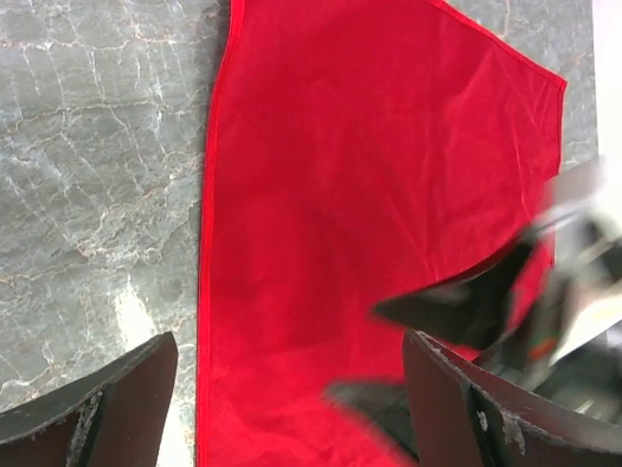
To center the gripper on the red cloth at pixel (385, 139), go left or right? For the red cloth, it's right.
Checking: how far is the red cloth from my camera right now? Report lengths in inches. It's 15 in away.
